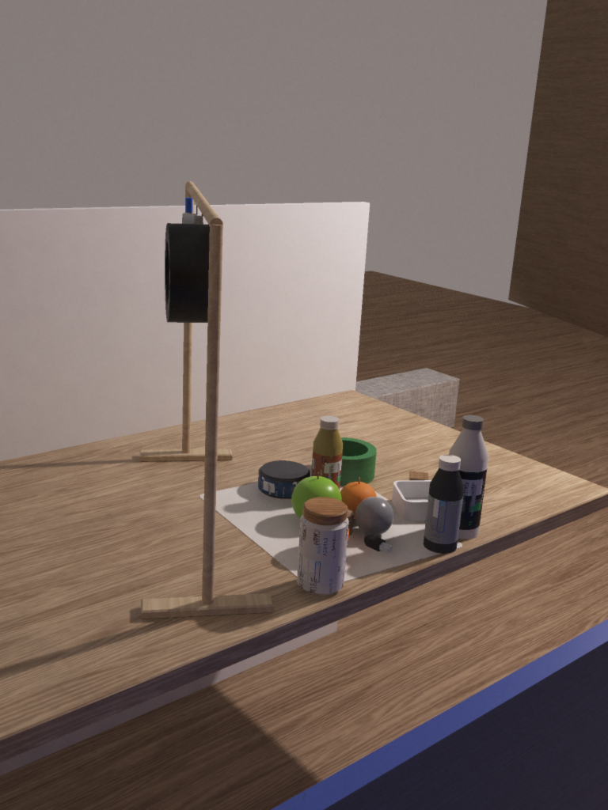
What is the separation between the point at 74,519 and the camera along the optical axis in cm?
128.2

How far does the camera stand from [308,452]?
5.227 feet

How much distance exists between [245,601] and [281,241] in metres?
0.87

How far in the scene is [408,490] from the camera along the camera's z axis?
1.41 meters

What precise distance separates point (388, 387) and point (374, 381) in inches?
3.62

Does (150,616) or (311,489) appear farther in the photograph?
(311,489)

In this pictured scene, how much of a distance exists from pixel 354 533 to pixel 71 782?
2.681 feet

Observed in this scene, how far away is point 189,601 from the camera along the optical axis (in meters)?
1.06

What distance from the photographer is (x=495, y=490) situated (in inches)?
58.01

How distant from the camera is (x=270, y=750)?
69.28 inches

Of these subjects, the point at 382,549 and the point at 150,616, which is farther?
the point at 382,549

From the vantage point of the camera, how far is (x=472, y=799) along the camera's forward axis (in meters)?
0.68

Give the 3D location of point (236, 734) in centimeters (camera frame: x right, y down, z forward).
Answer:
(-14.0, 68.2, 179.9)

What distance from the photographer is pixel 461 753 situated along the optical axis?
650mm

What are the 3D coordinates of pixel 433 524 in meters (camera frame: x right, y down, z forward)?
(0.184, 0.169, 1.234)

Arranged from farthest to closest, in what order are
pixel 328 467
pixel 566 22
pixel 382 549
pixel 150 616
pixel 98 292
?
pixel 566 22 → pixel 98 292 → pixel 328 467 → pixel 382 549 → pixel 150 616

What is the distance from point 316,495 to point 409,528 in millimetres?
156
